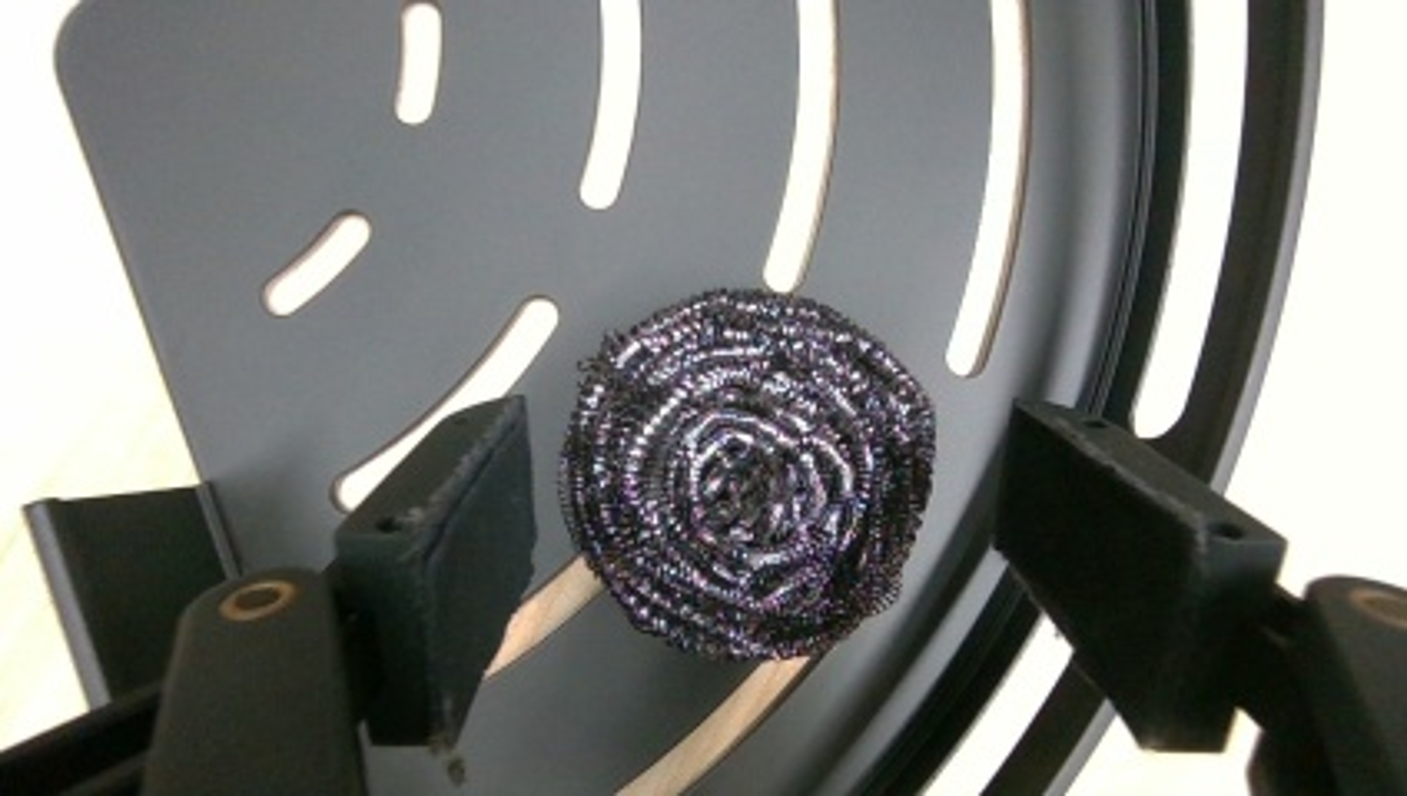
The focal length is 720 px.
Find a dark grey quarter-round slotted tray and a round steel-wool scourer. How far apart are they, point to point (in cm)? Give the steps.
Dark grey quarter-round slotted tray: at (230, 91), depth ≈ 14.4 cm
Round steel-wool scourer: at (748, 446), depth ≈ 10.4 cm
Difference across the image ≈ 12.3 cm
Depth difference = 14.4 - 10.4 = 4.0 cm
Straight-line distance = sqrt(difference across the image^2 + depth difference^2) = sqrt(12.3^2 + 4.0^2) = 12.9 cm
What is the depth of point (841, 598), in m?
0.10
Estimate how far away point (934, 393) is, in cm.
14.6
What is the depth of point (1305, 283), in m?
0.15
